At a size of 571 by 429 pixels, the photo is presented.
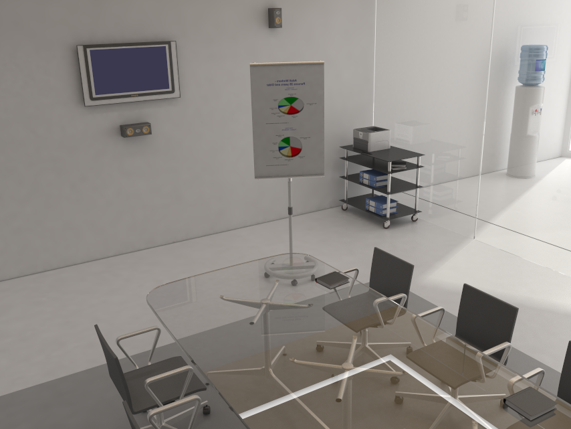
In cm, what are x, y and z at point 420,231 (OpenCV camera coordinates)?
(161, 21, 704)

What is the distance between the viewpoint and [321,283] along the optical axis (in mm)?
4098

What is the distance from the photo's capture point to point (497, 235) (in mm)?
6466

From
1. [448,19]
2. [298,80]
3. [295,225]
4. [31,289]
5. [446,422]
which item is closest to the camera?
[446,422]

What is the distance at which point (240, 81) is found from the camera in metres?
6.80

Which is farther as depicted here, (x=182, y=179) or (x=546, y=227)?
(x=182, y=179)

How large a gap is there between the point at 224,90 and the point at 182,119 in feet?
1.93

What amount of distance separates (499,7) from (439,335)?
154 inches

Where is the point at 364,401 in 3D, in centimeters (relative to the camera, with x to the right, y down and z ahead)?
(38, 90, 287)

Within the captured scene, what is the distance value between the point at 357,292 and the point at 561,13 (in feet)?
11.1

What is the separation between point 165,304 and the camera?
12.8ft

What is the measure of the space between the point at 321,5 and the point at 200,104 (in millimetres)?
1936

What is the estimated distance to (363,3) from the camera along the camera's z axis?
7375mm

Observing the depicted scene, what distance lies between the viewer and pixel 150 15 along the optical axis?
608 centimetres

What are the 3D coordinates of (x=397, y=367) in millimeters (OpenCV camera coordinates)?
(594, 808, 3137)

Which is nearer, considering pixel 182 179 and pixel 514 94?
pixel 514 94

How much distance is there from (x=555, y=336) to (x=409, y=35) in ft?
12.9

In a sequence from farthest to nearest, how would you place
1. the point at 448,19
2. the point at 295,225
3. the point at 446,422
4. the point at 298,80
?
1. the point at 295,225
2. the point at 448,19
3. the point at 298,80
4. the point at 446,422

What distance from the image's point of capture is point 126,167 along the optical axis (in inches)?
251

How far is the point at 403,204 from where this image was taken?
7.72 metres

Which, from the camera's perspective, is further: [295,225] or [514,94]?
[295,225]

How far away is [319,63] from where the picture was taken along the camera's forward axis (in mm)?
5272

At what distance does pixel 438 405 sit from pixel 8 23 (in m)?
4.96
